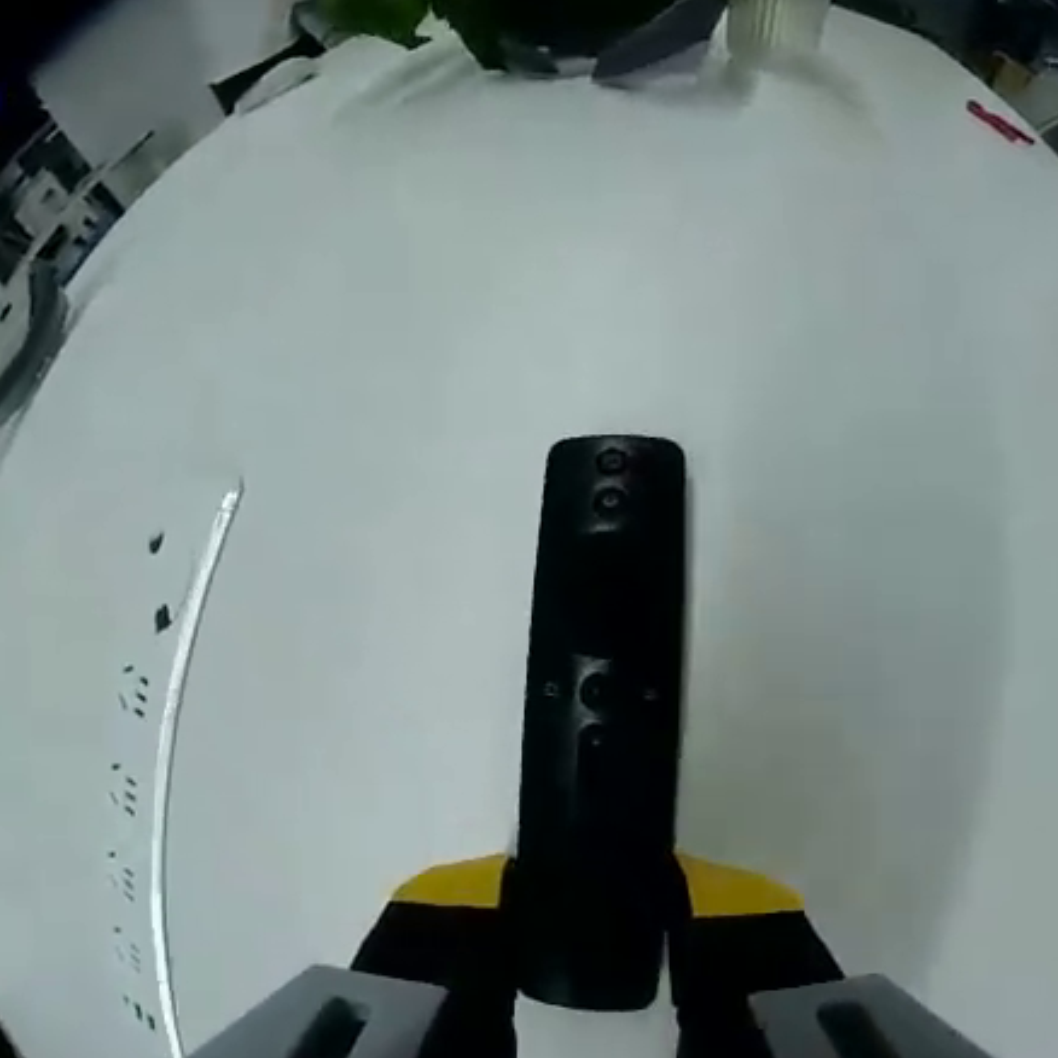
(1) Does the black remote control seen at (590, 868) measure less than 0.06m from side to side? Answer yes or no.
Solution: yes
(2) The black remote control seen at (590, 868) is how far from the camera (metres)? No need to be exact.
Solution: 0.10m
